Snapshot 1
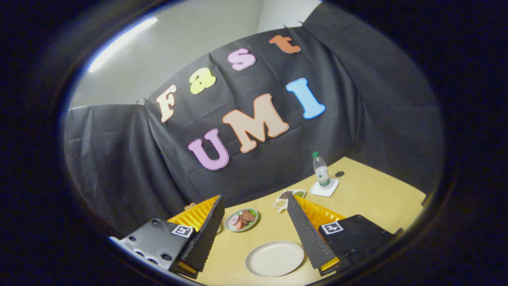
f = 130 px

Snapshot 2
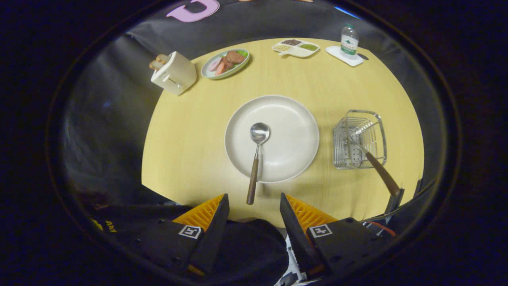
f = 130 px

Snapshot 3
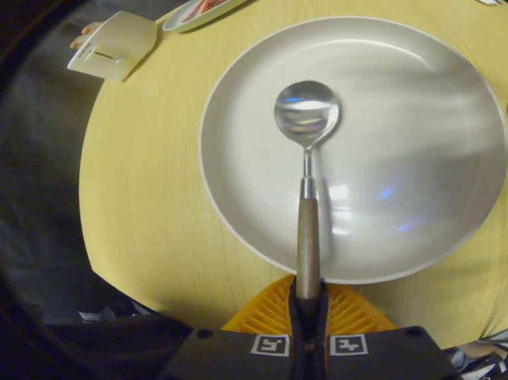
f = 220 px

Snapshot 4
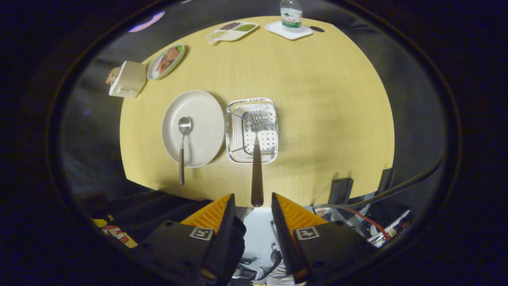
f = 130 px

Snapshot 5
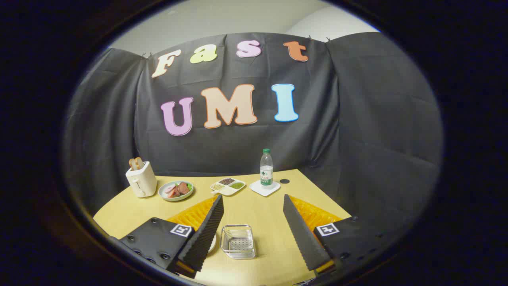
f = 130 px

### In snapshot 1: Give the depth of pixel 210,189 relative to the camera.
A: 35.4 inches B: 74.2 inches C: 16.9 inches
A: 35.4 inches

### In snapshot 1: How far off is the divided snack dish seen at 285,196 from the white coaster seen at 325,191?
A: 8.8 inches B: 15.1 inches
A: 8.8 inches

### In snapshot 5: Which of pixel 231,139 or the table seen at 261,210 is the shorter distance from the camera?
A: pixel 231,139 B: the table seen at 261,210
B: the table seen at 261,210

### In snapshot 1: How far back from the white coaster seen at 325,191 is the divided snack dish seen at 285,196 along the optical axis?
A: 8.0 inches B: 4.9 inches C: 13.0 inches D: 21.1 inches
B: 4.9 inches

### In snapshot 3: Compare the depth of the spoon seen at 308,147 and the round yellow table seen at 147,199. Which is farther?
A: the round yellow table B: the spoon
A: the round yellow table

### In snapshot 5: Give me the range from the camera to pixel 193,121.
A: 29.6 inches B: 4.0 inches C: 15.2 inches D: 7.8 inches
A: 29.6 inches

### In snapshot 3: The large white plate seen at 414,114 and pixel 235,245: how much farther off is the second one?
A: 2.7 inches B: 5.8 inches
A: 2.7 inches

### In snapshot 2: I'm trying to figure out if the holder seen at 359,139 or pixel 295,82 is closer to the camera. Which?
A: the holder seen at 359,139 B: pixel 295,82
A: the holder seen at 359,139

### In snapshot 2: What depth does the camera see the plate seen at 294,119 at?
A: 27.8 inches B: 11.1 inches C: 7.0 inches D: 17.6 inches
B: 11.1 inches

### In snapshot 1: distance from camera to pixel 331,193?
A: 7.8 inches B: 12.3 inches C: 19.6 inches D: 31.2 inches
C: 19.6 inches

